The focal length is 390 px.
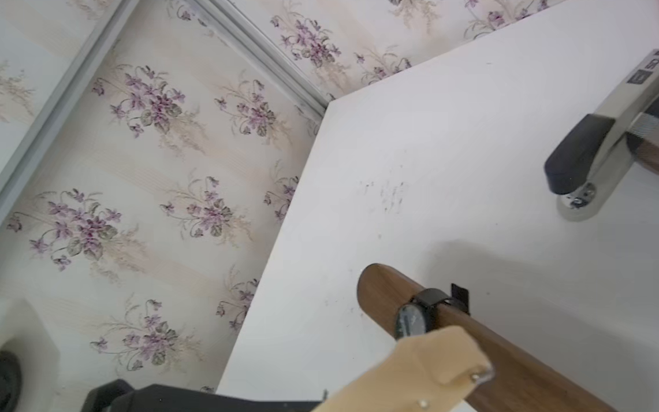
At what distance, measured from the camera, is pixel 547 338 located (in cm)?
31.9

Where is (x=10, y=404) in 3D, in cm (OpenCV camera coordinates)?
(-7.7, 4.5, 9.4)

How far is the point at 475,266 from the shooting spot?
40.5 centimetres

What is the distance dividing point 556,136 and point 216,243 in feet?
1.923

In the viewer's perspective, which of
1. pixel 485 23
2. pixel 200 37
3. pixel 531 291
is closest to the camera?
pixel 531 291

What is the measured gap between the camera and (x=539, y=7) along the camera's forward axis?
54.7 centimetres

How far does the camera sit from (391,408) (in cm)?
10.9

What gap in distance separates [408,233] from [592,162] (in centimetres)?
22.4

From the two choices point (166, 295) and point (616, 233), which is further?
point (166, 295)

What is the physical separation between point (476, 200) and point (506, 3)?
0.970 ft

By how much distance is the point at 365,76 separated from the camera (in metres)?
0.788

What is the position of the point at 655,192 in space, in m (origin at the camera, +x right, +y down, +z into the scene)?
(0.270, -0.009, 0.314)

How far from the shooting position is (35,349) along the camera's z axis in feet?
0.340

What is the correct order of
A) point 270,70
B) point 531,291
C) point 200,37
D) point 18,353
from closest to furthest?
point 18,353
point 531,291
point 200,37
point 270,70

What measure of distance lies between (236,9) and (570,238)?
69.5 centimetres

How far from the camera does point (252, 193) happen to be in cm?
80.4

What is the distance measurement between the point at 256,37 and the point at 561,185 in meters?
0.654

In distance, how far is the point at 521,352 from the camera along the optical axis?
254 millimetres

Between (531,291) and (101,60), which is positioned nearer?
(531,291)

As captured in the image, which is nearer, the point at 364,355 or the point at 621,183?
the point at 621,183

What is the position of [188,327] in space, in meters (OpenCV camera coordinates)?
(-0.256, 0.209, 0.707)

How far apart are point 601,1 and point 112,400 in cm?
58.0

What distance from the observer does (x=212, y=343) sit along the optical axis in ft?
2.398
